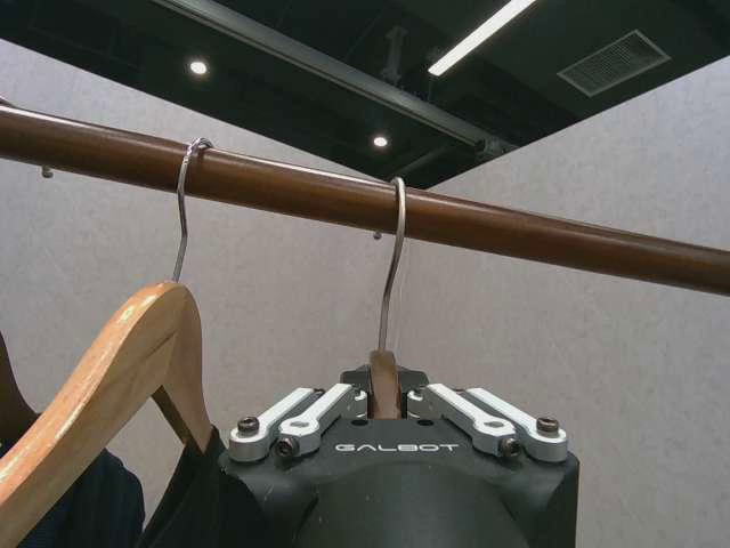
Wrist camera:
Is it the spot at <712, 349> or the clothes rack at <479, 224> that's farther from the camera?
The spot at <712, 349> is deeper.

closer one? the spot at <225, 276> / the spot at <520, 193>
I'd say the spot at <520, 193>.

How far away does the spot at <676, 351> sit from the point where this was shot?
The spot at <676, 351> sits about 3.4 ft away.

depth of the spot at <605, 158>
That's 4.3 ft.

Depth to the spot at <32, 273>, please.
I'd estimate 5.0 ft.

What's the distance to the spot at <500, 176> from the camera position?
5.5 ft, roughly.

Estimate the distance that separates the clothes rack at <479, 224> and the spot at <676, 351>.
Best guess: 3.5 ft.

